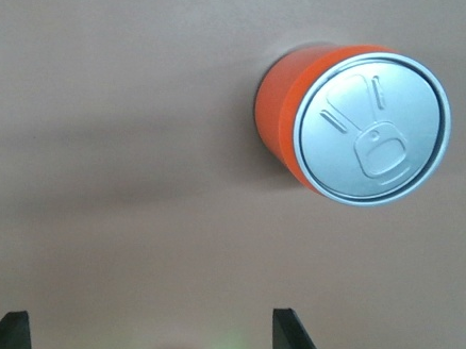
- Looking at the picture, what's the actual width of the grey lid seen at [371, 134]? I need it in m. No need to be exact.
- 0.16 m
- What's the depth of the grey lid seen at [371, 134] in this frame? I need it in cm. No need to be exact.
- 43 cm
